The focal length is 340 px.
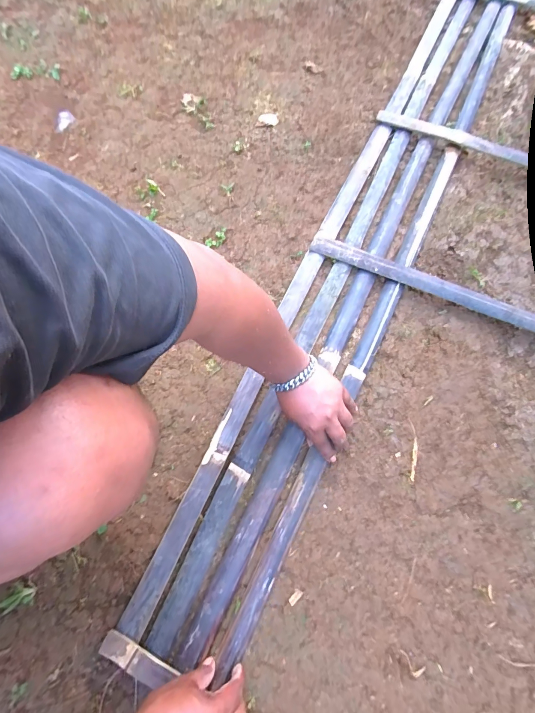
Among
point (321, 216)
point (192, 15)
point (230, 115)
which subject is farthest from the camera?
point (192, 15)

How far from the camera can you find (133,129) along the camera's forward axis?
2.356ft

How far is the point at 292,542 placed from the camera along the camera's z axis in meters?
0.488

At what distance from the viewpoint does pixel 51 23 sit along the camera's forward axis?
0.815m

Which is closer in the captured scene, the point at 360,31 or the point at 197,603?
the point at 197,603

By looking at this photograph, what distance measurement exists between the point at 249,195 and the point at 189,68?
37.8 cm

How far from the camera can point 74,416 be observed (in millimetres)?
183

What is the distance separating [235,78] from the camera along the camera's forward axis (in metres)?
0.753

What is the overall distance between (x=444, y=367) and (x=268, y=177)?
0.487 meters

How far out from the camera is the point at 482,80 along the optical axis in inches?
28.10

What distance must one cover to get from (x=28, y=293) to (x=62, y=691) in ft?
1.907

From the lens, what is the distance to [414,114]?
0.698 m

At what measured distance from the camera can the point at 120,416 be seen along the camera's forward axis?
20.8cm

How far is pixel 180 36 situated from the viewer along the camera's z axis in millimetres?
799

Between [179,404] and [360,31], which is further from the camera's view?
[360,31]

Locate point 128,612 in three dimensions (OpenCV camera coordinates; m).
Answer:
(-0.188, 0.344, 0.462)

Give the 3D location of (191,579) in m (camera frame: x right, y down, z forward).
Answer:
(-0.105, 0.307, 0.473)

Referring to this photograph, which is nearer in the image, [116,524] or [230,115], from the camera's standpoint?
[116,524]

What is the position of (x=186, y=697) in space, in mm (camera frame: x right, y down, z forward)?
(-88, 368, 372)

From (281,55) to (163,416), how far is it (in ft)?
2.749

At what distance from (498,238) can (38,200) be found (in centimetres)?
71.4

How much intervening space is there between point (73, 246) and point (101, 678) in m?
0.571

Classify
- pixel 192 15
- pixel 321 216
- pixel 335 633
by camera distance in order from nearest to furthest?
pixel 335 633 → pixel 321 216 → pixel 192 15
